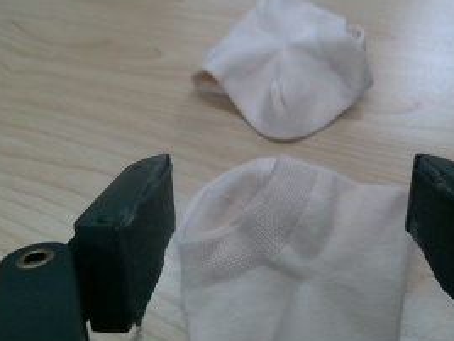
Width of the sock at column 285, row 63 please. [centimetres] 8.3
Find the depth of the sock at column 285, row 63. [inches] 7.9
